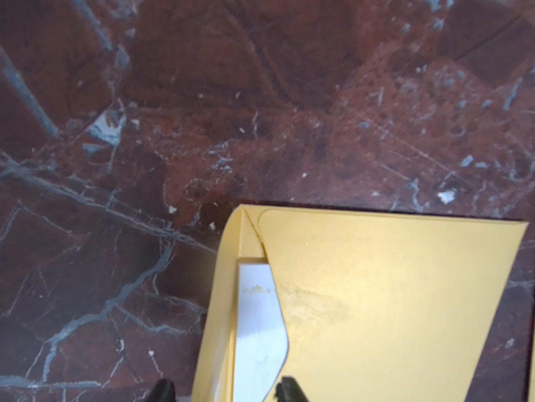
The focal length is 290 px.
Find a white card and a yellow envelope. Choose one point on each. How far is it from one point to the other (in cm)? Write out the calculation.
White card: at (260, 325), depth ≈ 11.6 cm
Yellow envelope: at (390, 286), depth ≈ 11.6 cm
Gap across the image ≈ 5.4 cm
Depth gap = 11.6 − 11.6 = 0.0 cm
Distance = √(gap across the image² + depth gap²) = √(5.4² + 0.0²) = 5.4 cm
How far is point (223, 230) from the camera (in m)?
0.108
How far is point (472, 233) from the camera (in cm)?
11.1
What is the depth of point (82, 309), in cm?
11.5
